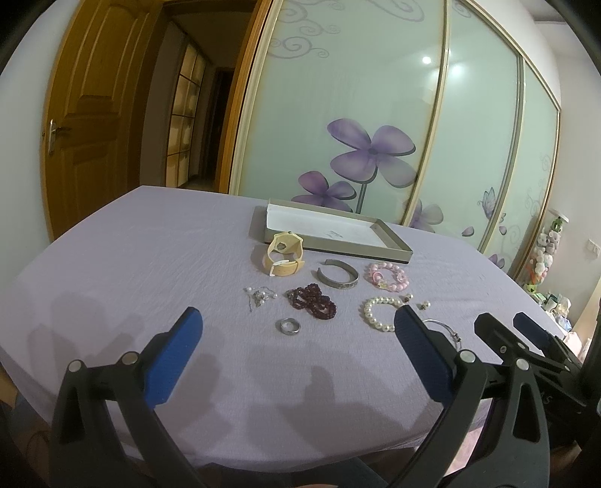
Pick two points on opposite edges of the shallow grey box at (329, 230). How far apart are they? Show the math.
Physical size ~ 30.8 cm
Opposite edges: (266, 220), (404, 242)
Size in pixels = sqrt((404 - 266)**2 + (242 - 220)**2) = 140 px
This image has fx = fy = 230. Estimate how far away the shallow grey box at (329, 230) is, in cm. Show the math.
Distance from the camera = focal length * physical size / size in pixels = 230 * 30.8 / 140 = 50.6 cm
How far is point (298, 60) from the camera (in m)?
0.69
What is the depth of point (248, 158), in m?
0.86
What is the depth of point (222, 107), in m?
3.23
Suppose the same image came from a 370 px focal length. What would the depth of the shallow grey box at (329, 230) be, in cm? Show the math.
Distance from the camera = focal length * physical size / size in pixels = 370 * 30.8 / 140 = 81.4 cm
